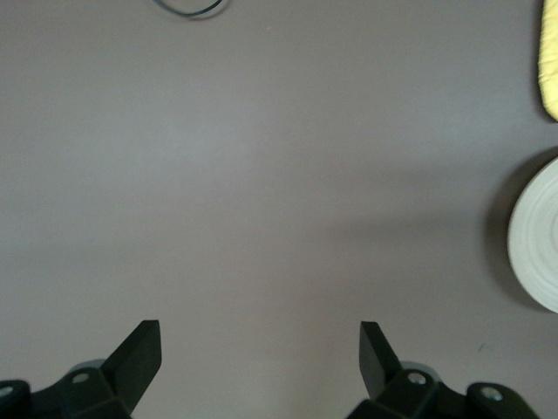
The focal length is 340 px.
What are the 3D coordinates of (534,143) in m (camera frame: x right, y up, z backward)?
(0.423, 0.117, -0.561)

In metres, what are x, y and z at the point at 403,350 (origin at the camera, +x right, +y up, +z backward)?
(0.227, -0.256, -0.628)

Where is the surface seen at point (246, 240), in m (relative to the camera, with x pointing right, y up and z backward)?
(-0.063, -0.049, -0.605)

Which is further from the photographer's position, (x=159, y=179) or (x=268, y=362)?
(x=268, y=362)

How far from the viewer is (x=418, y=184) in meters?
0.579

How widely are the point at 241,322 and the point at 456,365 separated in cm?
41.2

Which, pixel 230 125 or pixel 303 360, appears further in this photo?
pixel 303 360

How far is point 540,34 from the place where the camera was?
1.723 ft

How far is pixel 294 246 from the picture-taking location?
1.976ft

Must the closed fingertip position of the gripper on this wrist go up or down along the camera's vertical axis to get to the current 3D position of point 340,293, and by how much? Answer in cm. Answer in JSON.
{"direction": "down", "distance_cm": 8.4}

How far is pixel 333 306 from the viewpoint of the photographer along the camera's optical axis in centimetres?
61.9

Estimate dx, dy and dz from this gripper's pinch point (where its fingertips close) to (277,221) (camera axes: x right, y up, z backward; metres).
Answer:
(0.003, 0.048, -0.432)

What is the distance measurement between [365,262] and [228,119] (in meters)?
0.346

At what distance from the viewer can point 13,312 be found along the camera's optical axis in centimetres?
65.5

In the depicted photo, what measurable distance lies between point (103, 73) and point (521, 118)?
2.327ft

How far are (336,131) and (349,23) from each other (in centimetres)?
17.3

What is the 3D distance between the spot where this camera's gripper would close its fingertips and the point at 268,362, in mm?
530

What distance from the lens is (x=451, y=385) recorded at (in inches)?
24.98

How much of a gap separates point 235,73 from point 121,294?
0.455 m

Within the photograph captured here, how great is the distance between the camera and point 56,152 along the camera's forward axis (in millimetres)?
600

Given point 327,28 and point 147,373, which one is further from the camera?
point 327,28

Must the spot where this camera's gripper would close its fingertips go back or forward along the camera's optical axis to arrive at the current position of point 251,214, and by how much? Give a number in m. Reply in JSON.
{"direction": "forward", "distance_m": 0.433}

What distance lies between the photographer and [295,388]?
65.1cm

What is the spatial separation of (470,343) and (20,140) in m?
0.898

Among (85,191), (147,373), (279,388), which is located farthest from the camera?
(279,388)

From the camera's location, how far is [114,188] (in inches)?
23.82

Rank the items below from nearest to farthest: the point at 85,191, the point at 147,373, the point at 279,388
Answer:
the point at 147,373 < the point at 85,191 < the point at 279,388
